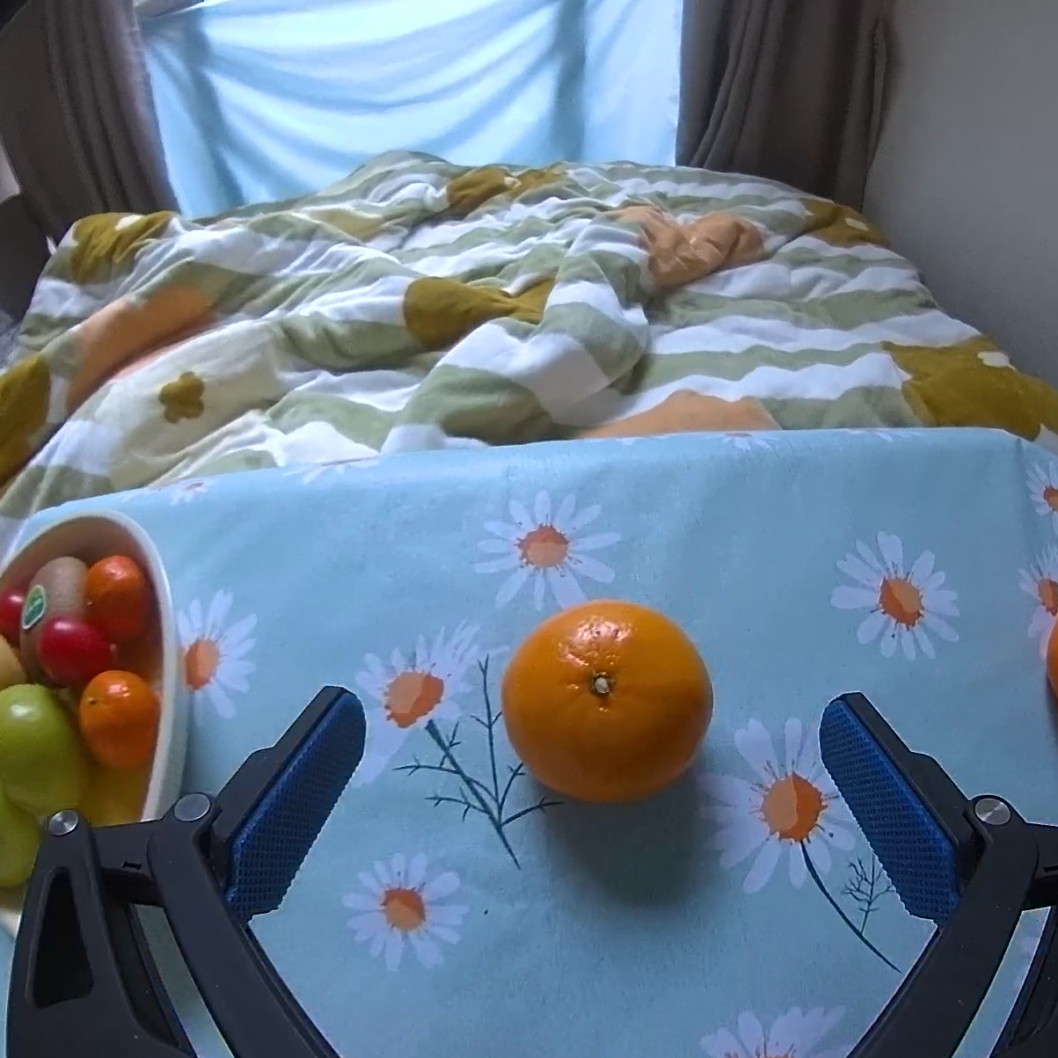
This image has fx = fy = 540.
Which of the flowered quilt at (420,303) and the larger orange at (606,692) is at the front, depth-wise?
The larger orange
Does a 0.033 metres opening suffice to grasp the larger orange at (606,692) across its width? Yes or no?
No
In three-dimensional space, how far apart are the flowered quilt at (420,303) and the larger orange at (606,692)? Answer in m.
About 0.541 metres
